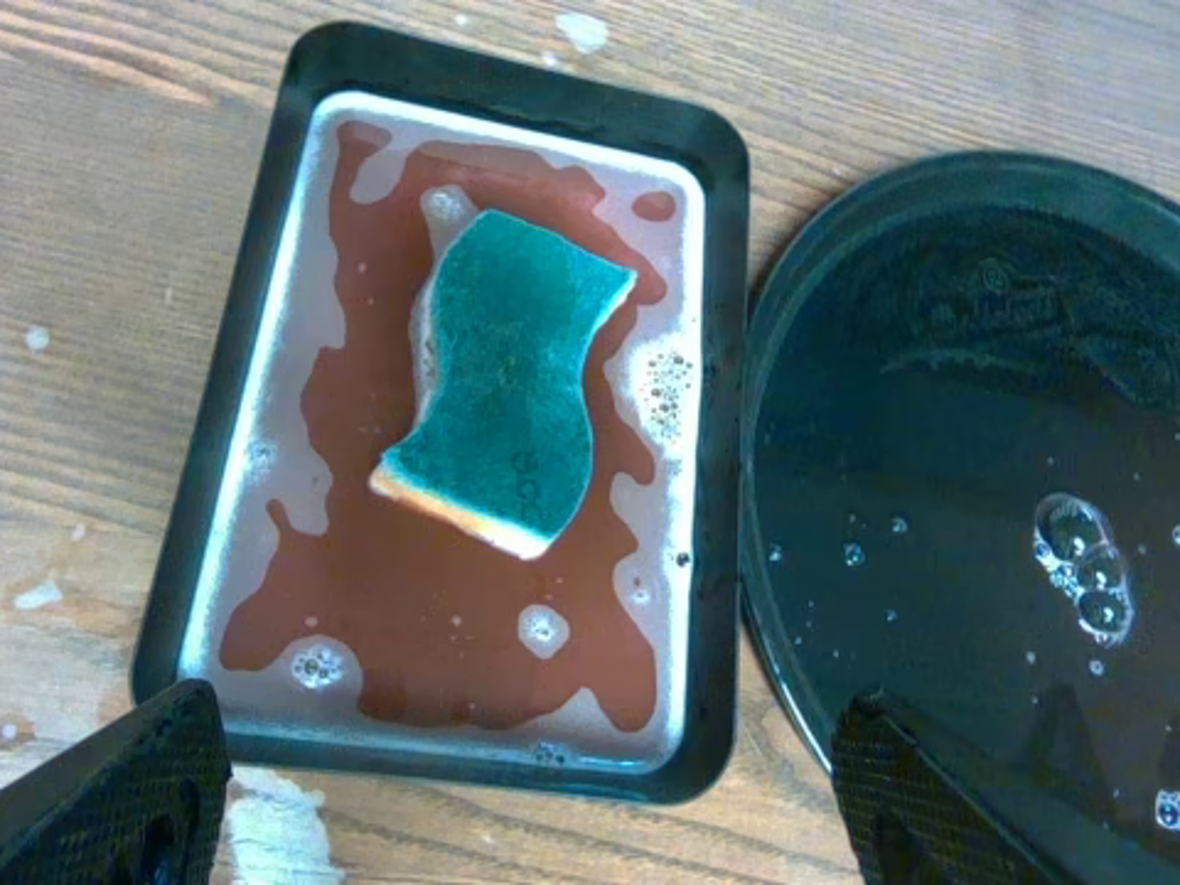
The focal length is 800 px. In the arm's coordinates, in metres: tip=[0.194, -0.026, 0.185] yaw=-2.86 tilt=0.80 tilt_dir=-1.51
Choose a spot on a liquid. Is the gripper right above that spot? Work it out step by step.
Liquid: pixel (480, 642)
Spot straight below the gripper: (409, 714)
Gap right in the picture ≈ 0.022 m
Gap up in the picture ≈ 0.024 m
Picture right, in the arm's axes = (cos(yaw), sin(yaw)) = (cos(-2.86), sin(-2.86)) = (-0.961, -0.278)
Picture up, in the arm's axes = (-sin(yaw), cos(yaw)) = (0.278, -0.961)
Move = gap right × picture right + gap up × picture up = 0.022 × (-0.961, -0.278) + 0.024 × (0.278, -0.961) = (-0.014, -0.029) m
New position = tip + move = (0.194, -0.026) + (-0.014, -0.029) = (0.180, -0.055) m
Length of the move = √((-0.014)² + (-0.029)²) = 0.032 m
Lined up (within 0.02 m)? 0.032 ≥ 0.02, so no
